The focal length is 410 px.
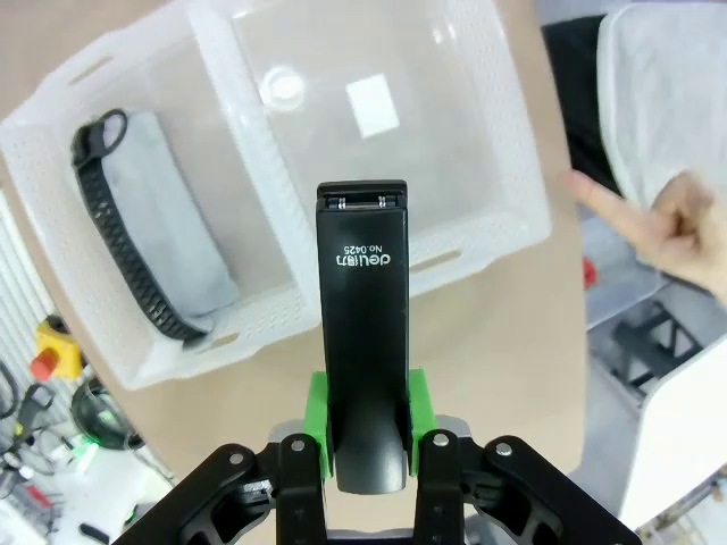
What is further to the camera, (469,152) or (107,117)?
(469,152)

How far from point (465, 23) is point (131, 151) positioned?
12.78 inches

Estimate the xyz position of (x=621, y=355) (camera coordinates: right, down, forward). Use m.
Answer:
(1.080, 0.319, 1.485)

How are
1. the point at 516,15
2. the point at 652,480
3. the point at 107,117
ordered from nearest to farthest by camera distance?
the point at 107,117
the point at 516,15
the point at 652,480

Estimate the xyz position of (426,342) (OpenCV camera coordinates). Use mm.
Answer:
(68, 69, 453)

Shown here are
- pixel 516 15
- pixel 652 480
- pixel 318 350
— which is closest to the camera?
pixel 516 15

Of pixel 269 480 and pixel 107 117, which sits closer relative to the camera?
pixel 269 480

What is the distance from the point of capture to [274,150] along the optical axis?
33.9cm

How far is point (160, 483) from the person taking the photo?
660 millimetres

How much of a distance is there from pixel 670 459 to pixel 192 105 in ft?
3.46

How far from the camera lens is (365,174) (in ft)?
1.22

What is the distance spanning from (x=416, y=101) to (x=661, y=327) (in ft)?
5.64

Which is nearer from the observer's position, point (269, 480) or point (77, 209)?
point (269, 480)

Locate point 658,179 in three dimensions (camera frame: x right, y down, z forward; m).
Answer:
(0.349, -0.120, 0.394)

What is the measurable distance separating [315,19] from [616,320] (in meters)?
1.61

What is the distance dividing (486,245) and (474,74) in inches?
6.22

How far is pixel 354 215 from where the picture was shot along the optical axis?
11.2cm

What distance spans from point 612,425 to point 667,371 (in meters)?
0.73

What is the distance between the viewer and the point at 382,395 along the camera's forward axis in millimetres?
124

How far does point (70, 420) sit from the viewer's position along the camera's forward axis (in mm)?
580

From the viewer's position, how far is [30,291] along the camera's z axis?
50.2 cm

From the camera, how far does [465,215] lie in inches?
15.64

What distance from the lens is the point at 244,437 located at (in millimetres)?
484
